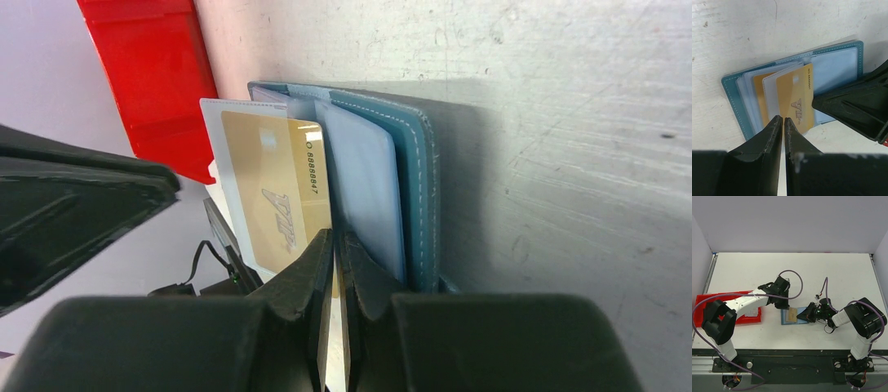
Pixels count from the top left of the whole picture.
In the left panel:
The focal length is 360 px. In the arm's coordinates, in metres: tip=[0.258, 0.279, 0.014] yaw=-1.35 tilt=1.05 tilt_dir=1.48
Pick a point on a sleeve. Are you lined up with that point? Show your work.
Sleeve: pixel (273, 196)
Where the gripper would land, going straight down: (351, 232)
Offset right in the picture ≈ -0.030 m
Offset up in the picture ≈ 0.010 m
Picture right, in the arm's axes = (cos(yaw), sin(yaw)) = (cos(-1.35), sin(-1.35)) = (0.219, -0.976)
Picture up, in the arm's axes = (-sin(yaw), cos(yaw)) = (0.976, 0.219)
Move = offset right × picture right + offset up × picture up = -0.030 × (0.219, -0.976) + 0.010 × (0.976, 0.219) = (0.003, 0.031) m
New position = tip + move = (0.258, 0.279) + (0.003, 0.031) = (0.261, 0.310) m
Length of the move = √(0.003² + 0.031²) = 0.031 m
Lined up (within 0.02 m)? 0.031 ≥ 0.02, so no
